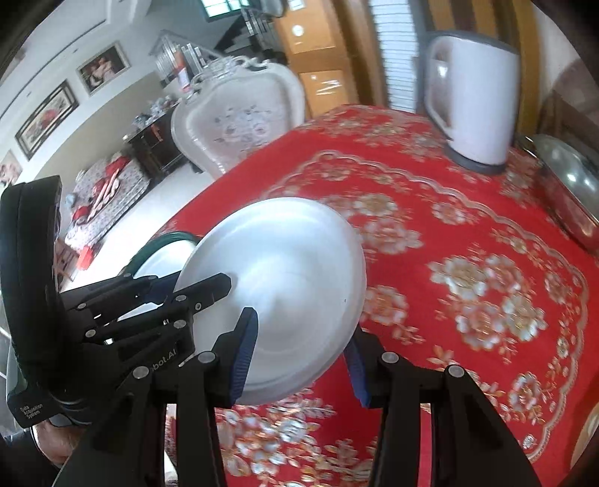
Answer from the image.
[request] From this vantage point, how far off is the green-rimmed plate @ (164, 254)? Use m.
[reply] 0.267
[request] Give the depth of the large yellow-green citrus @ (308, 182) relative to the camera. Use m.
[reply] Not in this picture.
[request] The bowl @ (284, 292): more than 0.3 m from the lens or not?
[reply] No.
